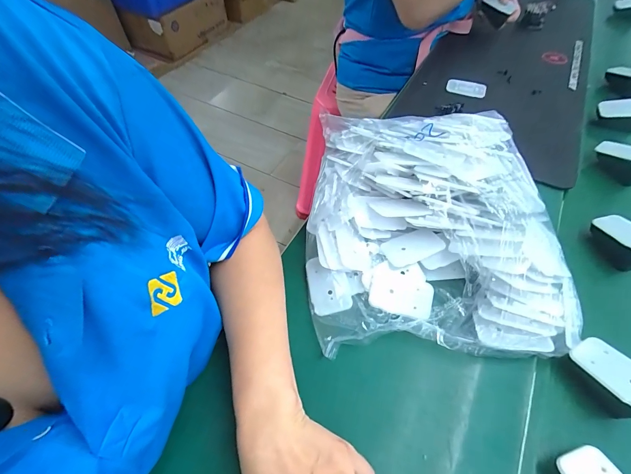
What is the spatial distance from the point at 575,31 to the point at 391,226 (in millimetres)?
742

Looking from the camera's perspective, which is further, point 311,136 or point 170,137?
point 311,136

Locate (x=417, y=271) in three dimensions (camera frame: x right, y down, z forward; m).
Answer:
(0.118, 0.040, 0.369)

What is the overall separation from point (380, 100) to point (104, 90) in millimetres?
719

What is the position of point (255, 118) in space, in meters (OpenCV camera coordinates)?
(-0.337, -0.661, 1.786)

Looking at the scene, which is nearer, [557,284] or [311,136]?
[557,284]

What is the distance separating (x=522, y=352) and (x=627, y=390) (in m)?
0.09

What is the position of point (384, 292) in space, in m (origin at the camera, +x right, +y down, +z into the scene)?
(0.077, 0.061, 0.354)

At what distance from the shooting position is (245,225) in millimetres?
301

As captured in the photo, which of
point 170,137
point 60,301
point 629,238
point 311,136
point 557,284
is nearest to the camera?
point 60,301

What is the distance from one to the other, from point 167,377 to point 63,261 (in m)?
0.12

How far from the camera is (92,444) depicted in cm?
17.5

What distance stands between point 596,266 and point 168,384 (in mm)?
509

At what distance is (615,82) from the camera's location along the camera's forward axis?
60.4 cm

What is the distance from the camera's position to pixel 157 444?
0.736 ft

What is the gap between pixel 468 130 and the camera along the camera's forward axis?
405 millimetres

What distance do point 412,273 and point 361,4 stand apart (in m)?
0.63

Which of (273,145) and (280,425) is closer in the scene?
(280,425)

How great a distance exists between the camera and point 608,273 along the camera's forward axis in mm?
407

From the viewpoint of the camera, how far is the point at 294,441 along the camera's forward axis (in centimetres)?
24.2

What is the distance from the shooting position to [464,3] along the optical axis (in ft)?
2.11

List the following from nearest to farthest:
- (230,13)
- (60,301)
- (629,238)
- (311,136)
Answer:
(60,301) < (629,238) < (311,136) < (230,13)

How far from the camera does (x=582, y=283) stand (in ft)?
1.40
